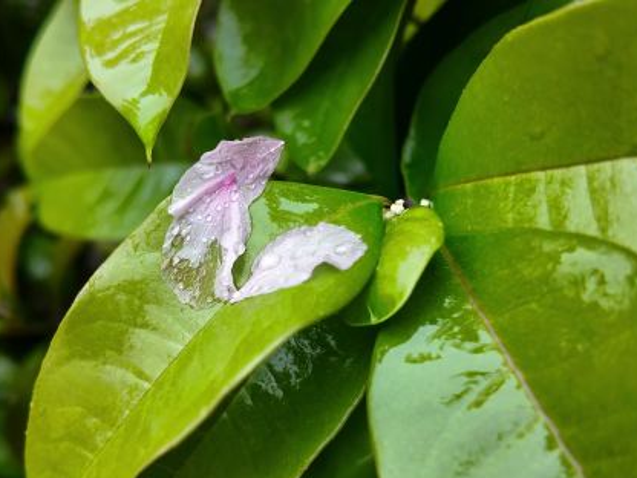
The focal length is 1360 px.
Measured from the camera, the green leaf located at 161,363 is 20.6 centimeters away.
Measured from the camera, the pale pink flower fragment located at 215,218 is 21.7 centimeters away.
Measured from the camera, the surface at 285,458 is 21.0 centimeters away.
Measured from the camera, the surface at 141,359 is 20.9 centimeters away.
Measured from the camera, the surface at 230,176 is 22.1 centimeters away.
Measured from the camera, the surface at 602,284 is 18.7 centimeters away.
